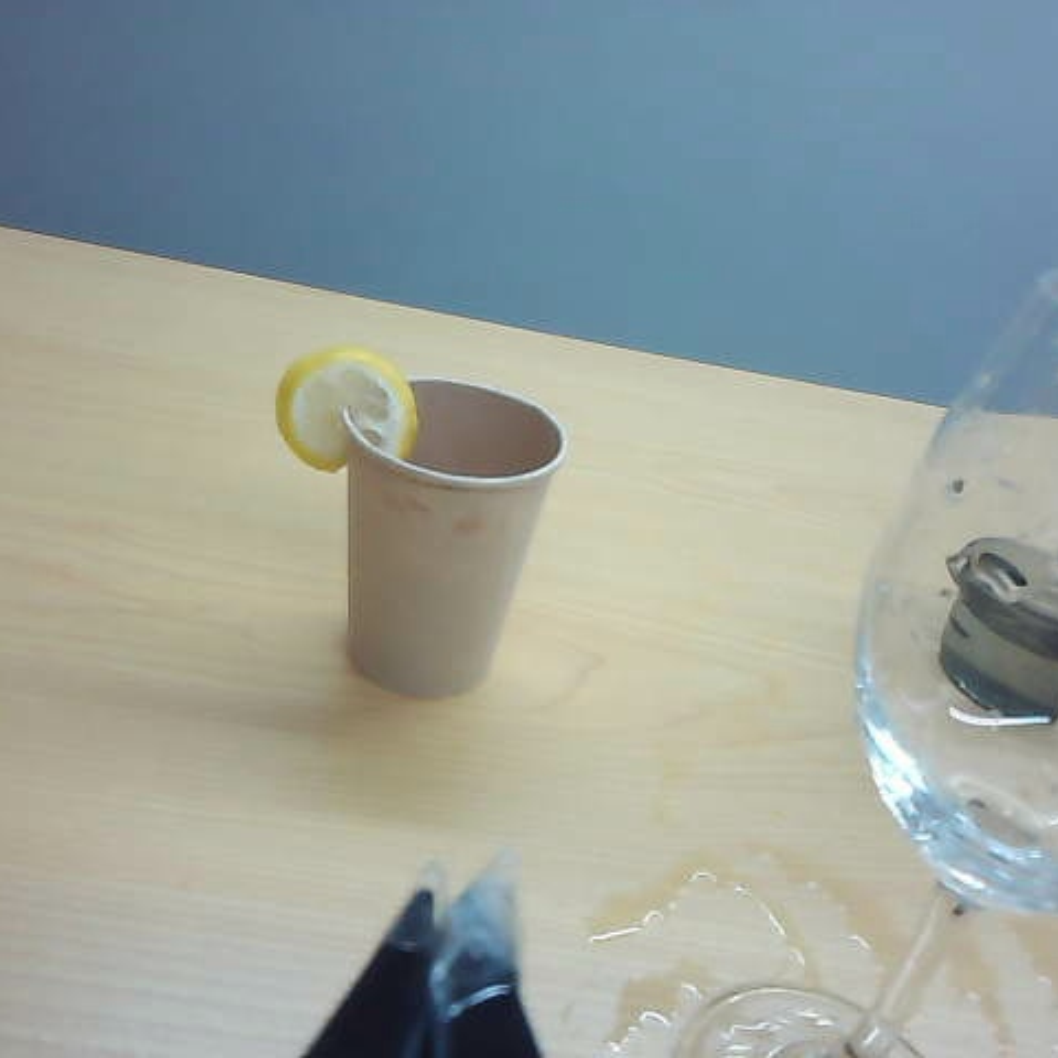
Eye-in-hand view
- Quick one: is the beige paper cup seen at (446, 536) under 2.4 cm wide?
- no
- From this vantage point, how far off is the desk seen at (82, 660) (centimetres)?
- 33.2 cm
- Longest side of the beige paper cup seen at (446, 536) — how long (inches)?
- 4.4 in
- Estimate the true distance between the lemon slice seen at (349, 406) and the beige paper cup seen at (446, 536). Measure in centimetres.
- 5.4 cm
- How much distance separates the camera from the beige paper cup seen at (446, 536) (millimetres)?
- 306 mm
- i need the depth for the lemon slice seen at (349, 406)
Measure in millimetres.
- 319 mm
